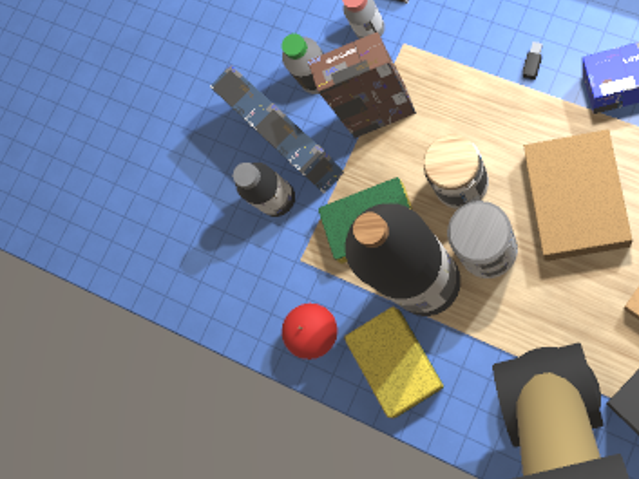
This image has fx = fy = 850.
Along the camera's viewing axis, the bottle at column 402, row 259 is 823 mm out.
The camera is separated from the sponge at column 393, row 362 by 1032 mm.
Seen from the camera, pixel column 339, row 230 lies at a depth of 1088 mm.
The jar at column 455, row 170 appears at a camera distance of 988 mm.
The camera sees pixel column 154, row 380 at a depth of 2178 mm.
The estimated depth of the box at column 362, row 85 from the camera is 1004 mm.
Pixel column 585, row 192 appears at a camera distance of 997 mm.
Pixel column 382, row 394 has a depth from the camera of 1028 mm.
